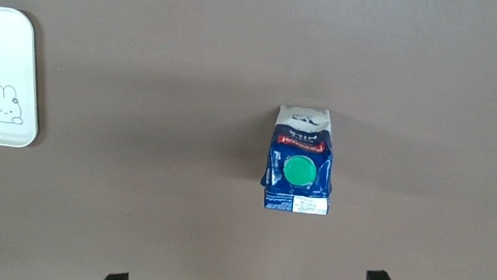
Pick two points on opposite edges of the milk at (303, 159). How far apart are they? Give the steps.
Physical size: about 6.9 cm
Edge pixels: (268, 157), (331, 162)
Size in pixels = sqrt((331 - 268)^2 + (162 - 157)^2) = 63 px
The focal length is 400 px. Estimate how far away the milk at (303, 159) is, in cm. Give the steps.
Depth = focal length * physical size / size in pixels = 400 * 6.9 / 63 = 43.8 cm
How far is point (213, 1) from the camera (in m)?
0.588
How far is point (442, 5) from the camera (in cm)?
56.9
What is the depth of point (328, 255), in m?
0.679
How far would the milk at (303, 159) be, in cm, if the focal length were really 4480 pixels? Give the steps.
Depth = focal length * physical size / size in pixels = 4480 * 6.9 / 63 = 490.7 cm
